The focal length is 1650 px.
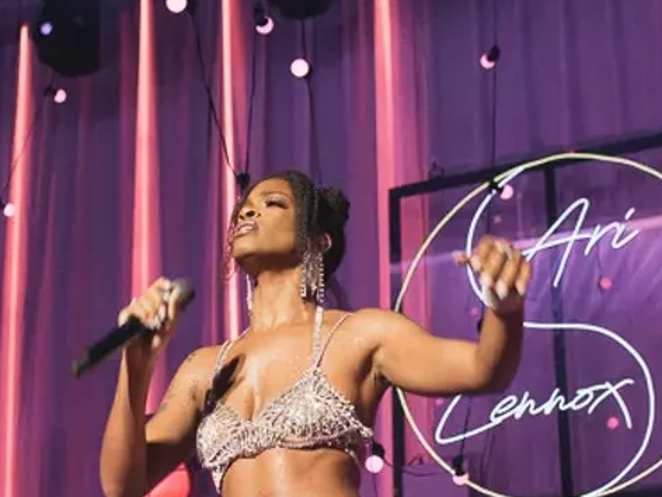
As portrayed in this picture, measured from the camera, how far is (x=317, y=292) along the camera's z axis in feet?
9.08

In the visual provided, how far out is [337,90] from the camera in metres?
7.10

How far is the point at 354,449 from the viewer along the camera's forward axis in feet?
8.42

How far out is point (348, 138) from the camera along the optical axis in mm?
6978

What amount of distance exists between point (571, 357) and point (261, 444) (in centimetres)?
385

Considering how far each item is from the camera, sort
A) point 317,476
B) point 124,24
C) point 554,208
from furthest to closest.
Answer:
point 124,24 > point 554,208 > point 317,476

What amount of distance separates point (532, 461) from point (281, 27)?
7.64 feet

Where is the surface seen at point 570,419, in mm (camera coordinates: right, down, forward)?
(893, 638, 6175)

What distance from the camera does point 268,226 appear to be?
274 centimetres

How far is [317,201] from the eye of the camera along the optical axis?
2.83 meters

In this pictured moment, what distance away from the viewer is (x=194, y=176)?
23.8ft

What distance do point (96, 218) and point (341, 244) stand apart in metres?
4.67

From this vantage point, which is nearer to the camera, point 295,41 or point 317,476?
point 317,476

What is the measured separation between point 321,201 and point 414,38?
14.1ft

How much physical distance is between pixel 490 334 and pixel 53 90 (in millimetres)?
5527

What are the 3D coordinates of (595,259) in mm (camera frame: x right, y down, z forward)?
(1008, 42, 6347)

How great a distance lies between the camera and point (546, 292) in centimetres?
639

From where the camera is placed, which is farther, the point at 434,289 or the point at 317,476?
the point at 434,289

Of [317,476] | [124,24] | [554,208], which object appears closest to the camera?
[317,476]

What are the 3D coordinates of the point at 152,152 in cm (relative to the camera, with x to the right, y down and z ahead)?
(-80, -43, 741)

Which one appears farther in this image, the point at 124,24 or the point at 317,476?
the point at 124,24

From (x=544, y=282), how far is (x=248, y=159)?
4.88 feet

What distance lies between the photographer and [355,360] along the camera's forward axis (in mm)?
2622
